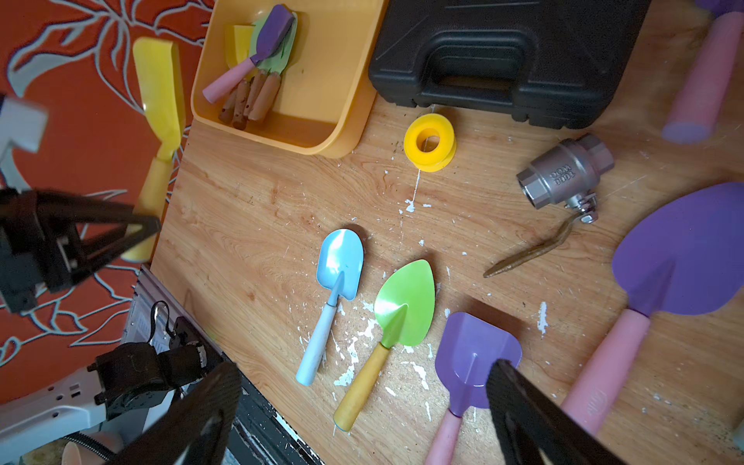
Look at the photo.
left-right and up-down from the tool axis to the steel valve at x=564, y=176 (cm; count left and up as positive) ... (-17.1, 2.4)
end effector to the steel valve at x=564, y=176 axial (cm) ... 15.8
